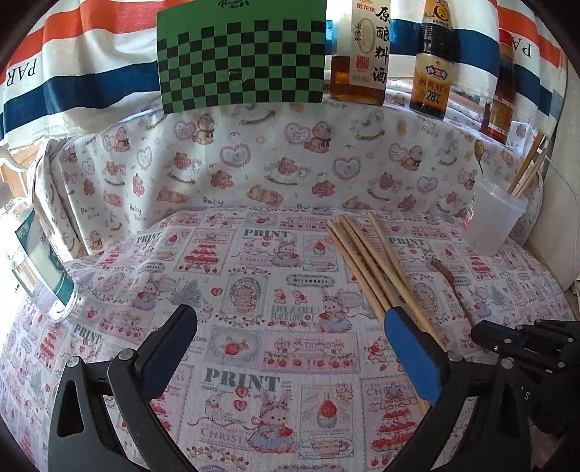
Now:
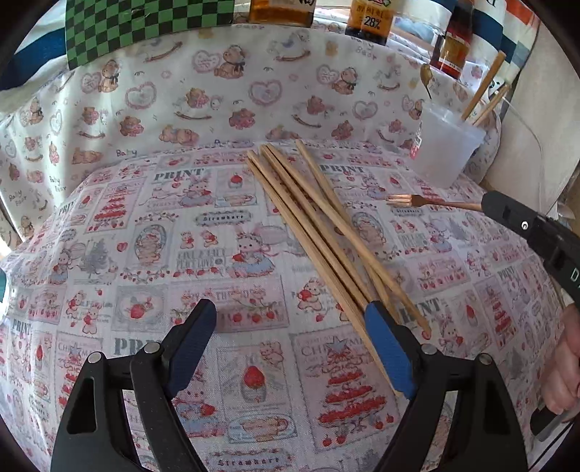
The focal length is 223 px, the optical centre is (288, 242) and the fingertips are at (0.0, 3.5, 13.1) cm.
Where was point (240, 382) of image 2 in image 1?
[317, 412]
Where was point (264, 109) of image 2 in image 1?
[344, 182]
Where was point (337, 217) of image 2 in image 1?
[401, 287]
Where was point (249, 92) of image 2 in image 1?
[332, 166]
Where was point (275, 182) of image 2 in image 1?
[352, 251]
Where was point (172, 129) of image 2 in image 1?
[260, 189]
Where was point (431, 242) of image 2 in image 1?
[474, 309]
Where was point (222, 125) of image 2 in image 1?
[306, 192]
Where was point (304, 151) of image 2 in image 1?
[375, 223]
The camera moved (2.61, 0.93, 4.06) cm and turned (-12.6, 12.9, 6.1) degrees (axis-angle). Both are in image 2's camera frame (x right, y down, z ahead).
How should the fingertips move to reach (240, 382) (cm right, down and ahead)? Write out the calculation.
Same point in image 1: (317, 412)
Lens distortion: too large to triangulate
Depth by eye ≈ 10.0 cm
Right of the camera ≈ -2.6 cm
Down from the camera ≈ 7.4 cm
Offset = (right, down, depth) - fingertips = (-2.6, 7.4, 10.0) - (0.0, 3.5, 13.1) = (-2.6, 3.9, -3.1) cm
Would the fingertips close on that exact spot? no
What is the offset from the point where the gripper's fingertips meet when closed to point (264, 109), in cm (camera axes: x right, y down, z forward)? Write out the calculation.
Same point in image 1: (344, 182)
Lens distortion: too large to triangulate
Depth by eye ≈ 21.6 cm
Right of the camera ≈ -2.7 cm
Down from the camera ≈ -14.9 cm
Offset = (right, down, depth) - fingertips = (-2.7, -14.9, 21.6) - (0.0, 3.5, 13.1) = (-2.7, -18.4, 8.5) cm
Would the fingertips close on that exact spot? no
